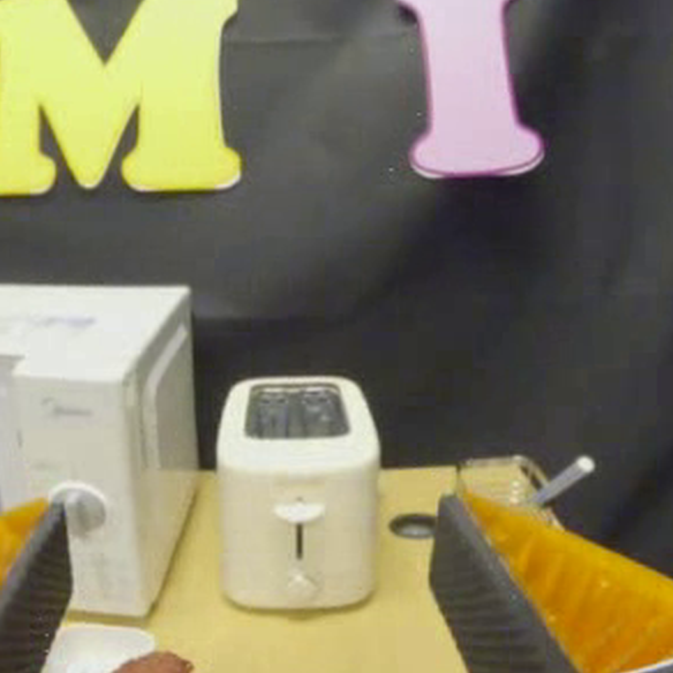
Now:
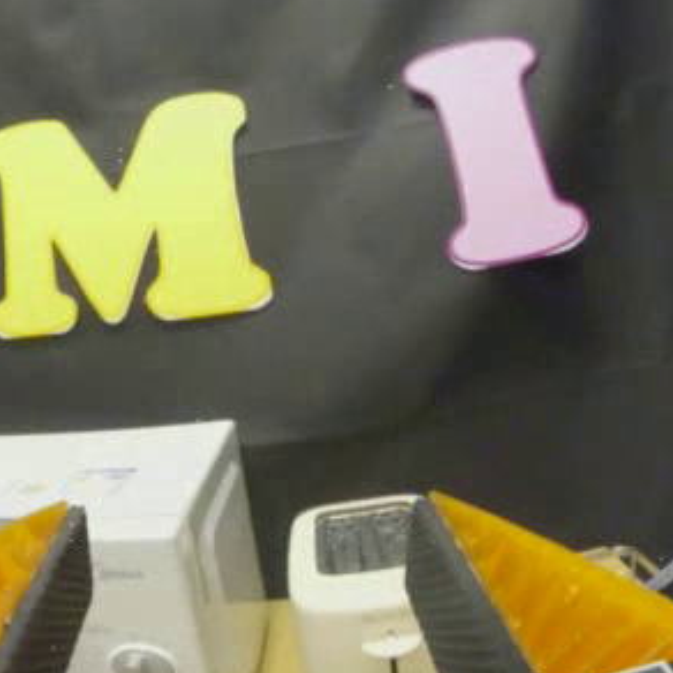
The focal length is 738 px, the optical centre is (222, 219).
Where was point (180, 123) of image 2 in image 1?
[174, 8]
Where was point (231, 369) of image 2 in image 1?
[192, 242]
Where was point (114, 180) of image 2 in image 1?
[105, 55]
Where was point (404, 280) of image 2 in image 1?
[365, 178]
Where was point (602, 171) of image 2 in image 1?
[567, 105]
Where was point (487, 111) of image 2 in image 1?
[466, 33]
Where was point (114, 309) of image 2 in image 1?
[90, 175]
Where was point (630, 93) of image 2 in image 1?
[606, 36]
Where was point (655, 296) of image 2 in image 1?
[600, 231]
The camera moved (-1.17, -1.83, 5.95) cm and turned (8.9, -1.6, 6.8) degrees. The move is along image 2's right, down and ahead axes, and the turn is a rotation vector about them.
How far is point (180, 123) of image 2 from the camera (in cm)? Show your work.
In image 1: (174, 8)
Lens distortion: too large to triangulate
Depth by eye ≈ 91.1 cm
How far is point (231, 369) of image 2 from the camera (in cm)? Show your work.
In image 1: (192, 242)
Lens distortion: too large to triangulate
Depth by eye ≈ 84.6 cm
